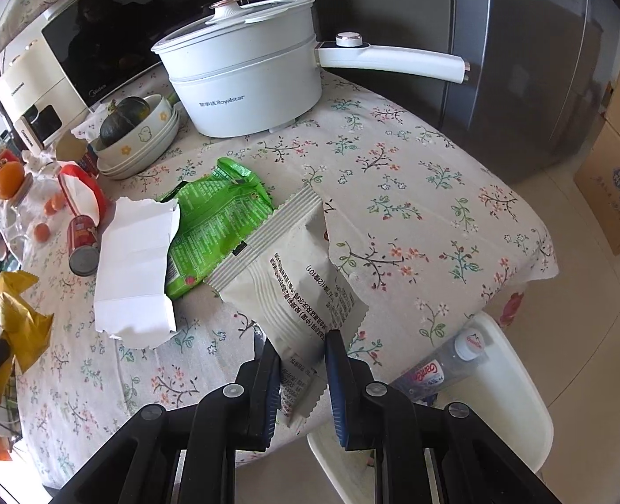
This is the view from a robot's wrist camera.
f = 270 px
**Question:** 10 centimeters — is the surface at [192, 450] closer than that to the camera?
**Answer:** Yes.

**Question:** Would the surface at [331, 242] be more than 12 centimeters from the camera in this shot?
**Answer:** Yes.

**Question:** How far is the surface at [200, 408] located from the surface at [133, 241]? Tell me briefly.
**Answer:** I'd say 26.8 centimeters.

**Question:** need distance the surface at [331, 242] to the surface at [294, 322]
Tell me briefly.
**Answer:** Roughly 15.4 centimeters.

